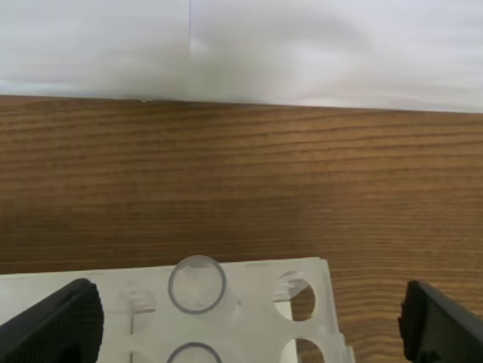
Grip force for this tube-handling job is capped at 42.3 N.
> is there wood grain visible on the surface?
Yes, brown wood grain.
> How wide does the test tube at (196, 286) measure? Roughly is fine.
2 centimetres
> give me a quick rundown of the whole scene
A brown wood-grain surface fills the middle of the view, with a plain white sheet or panel along the top. A pale rack with round holes sits at the bottom, with clear round-rimmed tubes in some of its holes. Dark gripper fingertips show at the lower left and lower right.
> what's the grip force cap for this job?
42.3 N
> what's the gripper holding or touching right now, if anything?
Nothing that I can see.
